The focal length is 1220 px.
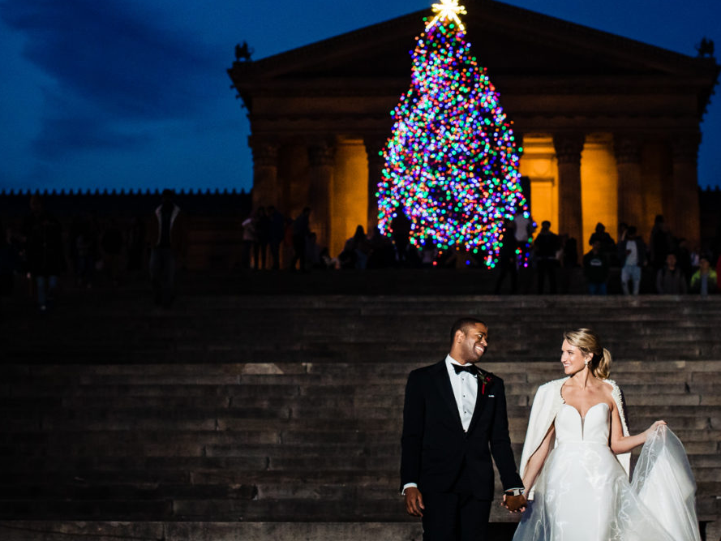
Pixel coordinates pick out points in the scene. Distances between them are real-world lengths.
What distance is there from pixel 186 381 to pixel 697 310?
7.06 m

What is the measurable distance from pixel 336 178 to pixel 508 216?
64.4 feet

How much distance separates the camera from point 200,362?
1423 centimetres

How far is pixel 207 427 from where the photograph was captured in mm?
10955

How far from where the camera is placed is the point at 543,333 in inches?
588

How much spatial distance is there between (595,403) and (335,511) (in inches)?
132

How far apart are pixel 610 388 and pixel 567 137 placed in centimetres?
3590

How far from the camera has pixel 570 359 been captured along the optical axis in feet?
20.5

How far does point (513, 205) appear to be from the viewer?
982 inches

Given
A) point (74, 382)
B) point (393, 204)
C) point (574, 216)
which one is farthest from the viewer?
point (574, 216)

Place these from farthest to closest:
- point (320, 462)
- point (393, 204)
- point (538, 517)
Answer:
1. point (393, 204)
2. point (320, 462)
3. point (538, 517)

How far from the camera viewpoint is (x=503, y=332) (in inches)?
593

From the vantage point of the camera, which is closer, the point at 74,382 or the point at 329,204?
the point at 74,382

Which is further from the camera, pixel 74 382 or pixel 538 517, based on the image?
pixel 74 382

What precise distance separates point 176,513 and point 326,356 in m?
5.16

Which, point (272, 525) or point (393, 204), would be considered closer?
point (272, 525)

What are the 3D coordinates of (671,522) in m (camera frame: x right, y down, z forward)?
(1.63, 1.32, 6.32)

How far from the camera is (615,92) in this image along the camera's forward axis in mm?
41358

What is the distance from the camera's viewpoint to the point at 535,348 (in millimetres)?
14618

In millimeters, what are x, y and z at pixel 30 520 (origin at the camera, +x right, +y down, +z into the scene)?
(-2208, 1675, 8481)

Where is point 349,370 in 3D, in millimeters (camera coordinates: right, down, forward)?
(-100, 991, 12232)

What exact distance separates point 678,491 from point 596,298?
10.2 m

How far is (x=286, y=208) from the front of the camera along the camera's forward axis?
44.1 meters
